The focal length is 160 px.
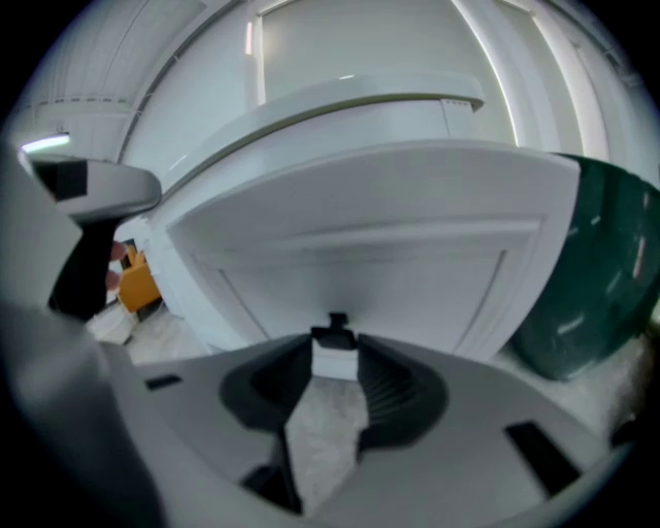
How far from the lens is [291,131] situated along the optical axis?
195 millimetres

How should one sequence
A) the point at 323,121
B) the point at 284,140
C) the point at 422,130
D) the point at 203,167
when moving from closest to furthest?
the point at 422,130 → the point at 323,121 → the point at 284,140 → the point at 203,167

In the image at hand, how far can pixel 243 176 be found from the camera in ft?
0.79

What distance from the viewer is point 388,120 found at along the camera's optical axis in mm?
162

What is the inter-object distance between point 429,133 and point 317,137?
15.9cm

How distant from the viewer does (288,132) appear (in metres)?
0.20

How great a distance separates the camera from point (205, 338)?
0.56 metres

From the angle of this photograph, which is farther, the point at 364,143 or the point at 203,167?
the point at 203,167

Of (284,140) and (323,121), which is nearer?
(323,121)

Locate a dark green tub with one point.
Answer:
[599,277]

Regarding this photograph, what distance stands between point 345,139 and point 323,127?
40 millimetres

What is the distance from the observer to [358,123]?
17.3 centimetres

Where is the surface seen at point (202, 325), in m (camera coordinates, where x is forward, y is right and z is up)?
(0.504, -0.534, -0.264)

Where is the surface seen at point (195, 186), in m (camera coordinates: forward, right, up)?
(0.275, -0.323, 0.178)

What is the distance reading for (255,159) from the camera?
22.4 centimetres

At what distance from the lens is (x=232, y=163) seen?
0.774ft

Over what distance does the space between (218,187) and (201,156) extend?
2.97 inches

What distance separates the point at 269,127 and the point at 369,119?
153 mm
